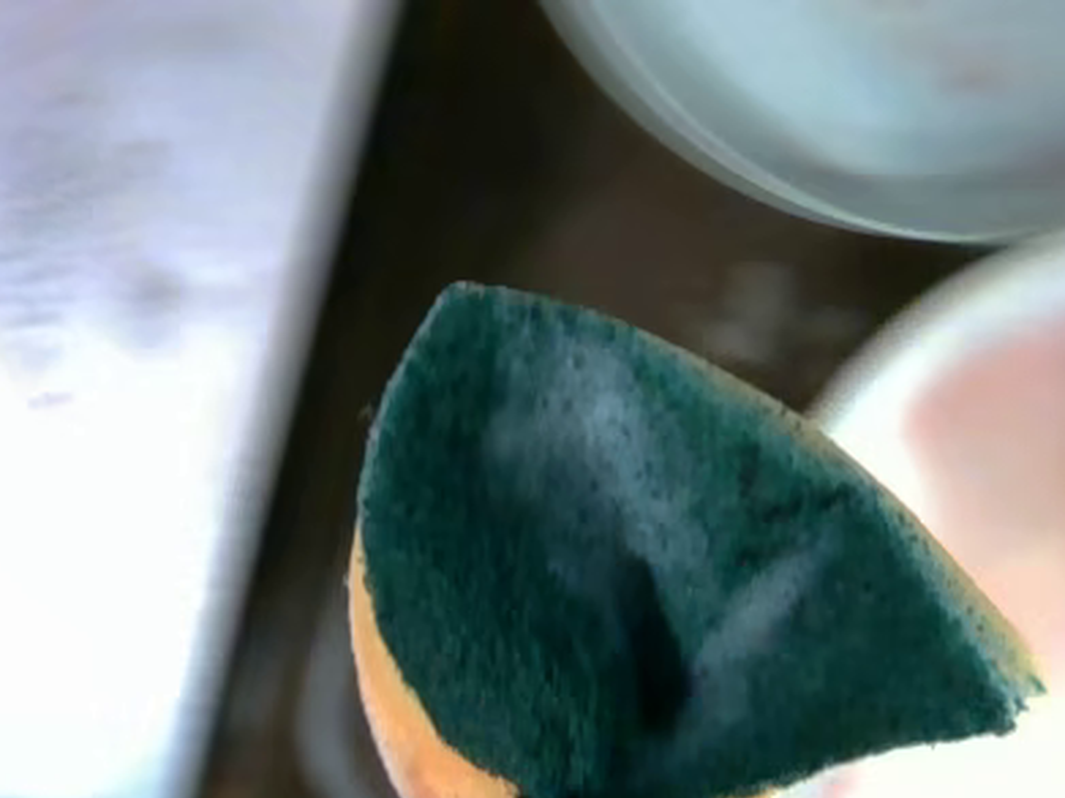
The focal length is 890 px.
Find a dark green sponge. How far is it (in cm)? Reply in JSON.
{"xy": [685, 625], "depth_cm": 7.6}
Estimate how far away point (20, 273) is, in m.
0.182
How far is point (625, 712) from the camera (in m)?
0.076
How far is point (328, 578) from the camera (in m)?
0.184
